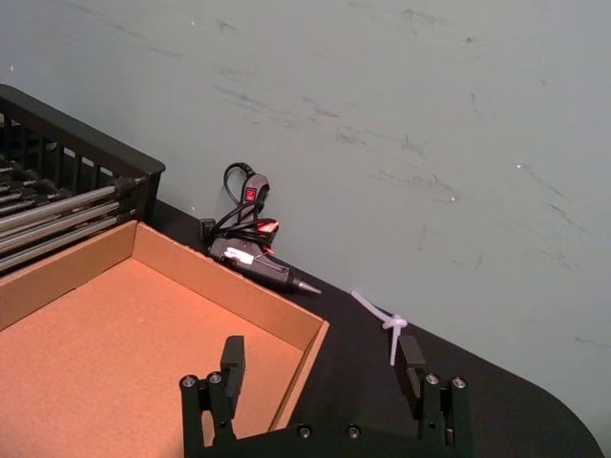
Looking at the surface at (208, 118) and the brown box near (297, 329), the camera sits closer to the brown box near (297, 329).
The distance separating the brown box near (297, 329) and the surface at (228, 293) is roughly seven centimetres.
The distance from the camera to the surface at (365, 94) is thirty-six centimetres.
